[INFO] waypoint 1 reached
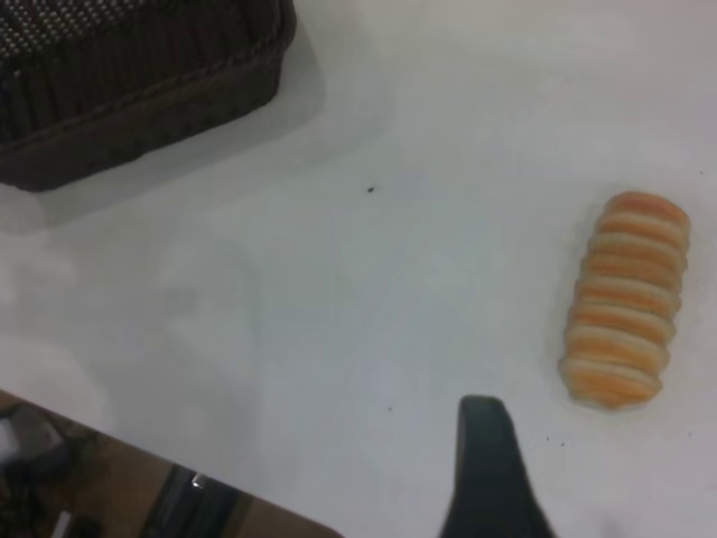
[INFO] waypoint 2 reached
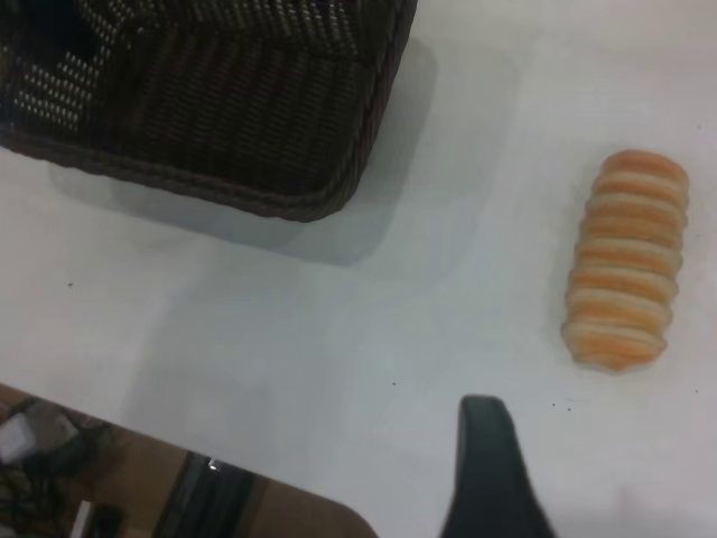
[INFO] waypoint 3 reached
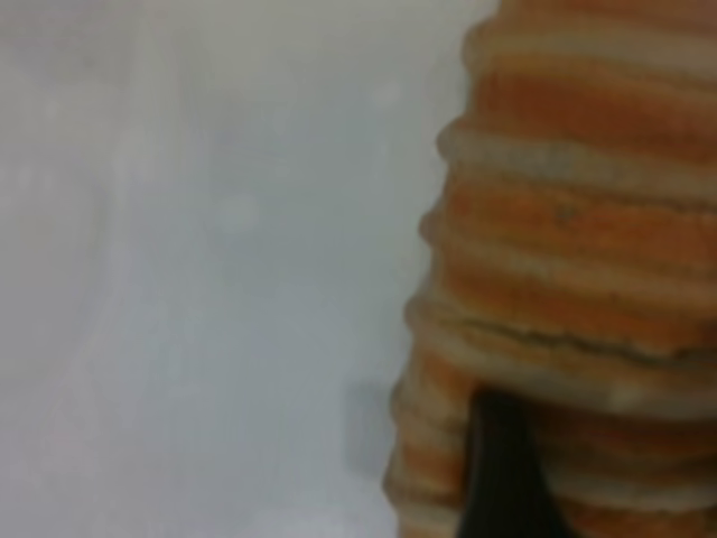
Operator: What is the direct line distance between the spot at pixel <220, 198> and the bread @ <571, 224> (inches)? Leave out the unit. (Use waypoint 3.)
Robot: 3.4
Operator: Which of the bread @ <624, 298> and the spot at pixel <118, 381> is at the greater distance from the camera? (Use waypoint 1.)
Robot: spot at pixel <118, 381>
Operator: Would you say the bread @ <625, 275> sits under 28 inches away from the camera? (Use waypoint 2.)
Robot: Yes
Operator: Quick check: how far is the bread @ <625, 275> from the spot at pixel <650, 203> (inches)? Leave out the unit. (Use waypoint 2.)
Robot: 2.0
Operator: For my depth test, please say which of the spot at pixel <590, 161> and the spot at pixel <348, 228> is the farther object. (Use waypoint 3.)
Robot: spot at pixel <348, 228>
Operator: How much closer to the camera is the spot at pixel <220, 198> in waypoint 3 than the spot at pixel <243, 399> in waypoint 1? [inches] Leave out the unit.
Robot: 13.3
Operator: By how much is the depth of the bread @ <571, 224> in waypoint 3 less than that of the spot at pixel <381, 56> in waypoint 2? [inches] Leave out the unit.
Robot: 12.8
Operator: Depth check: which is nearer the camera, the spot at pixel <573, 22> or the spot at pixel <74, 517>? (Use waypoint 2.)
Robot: spot at pixel <573, 22>
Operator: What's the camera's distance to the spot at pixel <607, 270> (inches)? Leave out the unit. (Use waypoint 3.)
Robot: 4.4
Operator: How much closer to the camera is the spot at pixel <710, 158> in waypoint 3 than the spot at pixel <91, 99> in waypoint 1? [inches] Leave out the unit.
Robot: 18.8
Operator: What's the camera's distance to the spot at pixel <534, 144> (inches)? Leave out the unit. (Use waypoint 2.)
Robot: 20.2
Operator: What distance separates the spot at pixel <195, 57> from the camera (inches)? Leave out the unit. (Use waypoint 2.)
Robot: 23.3
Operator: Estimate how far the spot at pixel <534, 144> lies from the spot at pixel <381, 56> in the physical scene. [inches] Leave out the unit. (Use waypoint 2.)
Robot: 5.7
